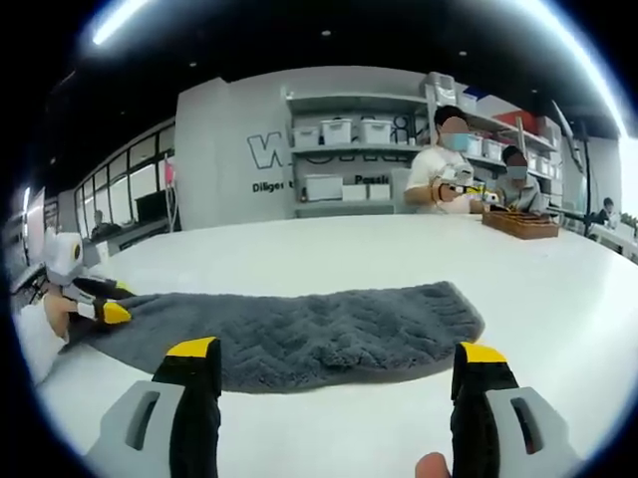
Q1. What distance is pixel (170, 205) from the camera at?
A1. 220.5 centimeters.

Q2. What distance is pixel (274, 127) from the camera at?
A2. 227.3 centimeters.

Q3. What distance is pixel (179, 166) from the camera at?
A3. 218.3 centimeters.

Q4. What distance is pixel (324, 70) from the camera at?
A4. 202.6 centimeters.

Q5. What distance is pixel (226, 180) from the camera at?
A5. 240.1 centimeters.

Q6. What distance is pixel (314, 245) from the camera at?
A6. 56.2 centimeters.

